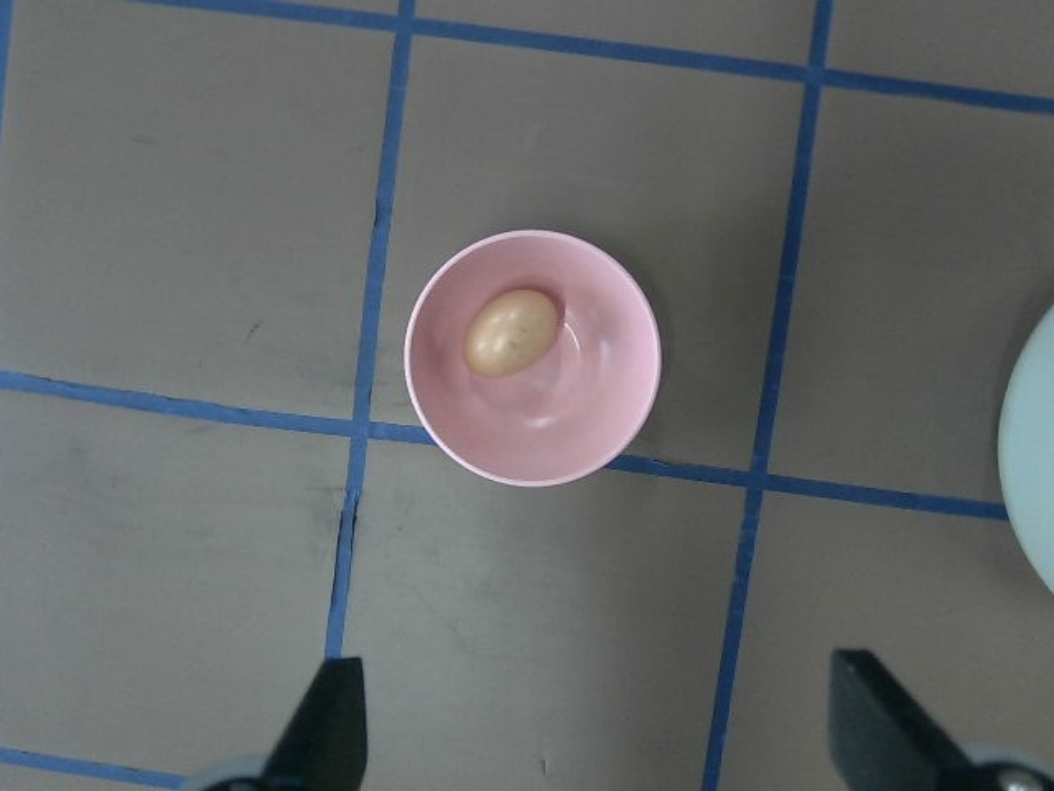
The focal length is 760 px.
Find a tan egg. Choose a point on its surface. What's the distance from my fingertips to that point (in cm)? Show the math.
Where the fingertips would meet: at (590, 671), depth ≈ 16.0 cm
Tan egg: at (511, 333), depth ≈ 42.2 cm
Ahead = object depth − fingertip depth = 42.2 − 16.0 = 26.2 cm
Right of the fingertips ≈ -2.5 cm
Down from the fingertips ≈ -9.2 cm
Straight-line distance = √(ahead² + right² + down²) = √(26.2² + (-2.5)² + (-9.2)²) = 27.9 cm
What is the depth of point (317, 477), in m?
0.462
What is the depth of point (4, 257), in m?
0.458
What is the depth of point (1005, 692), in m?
0.461
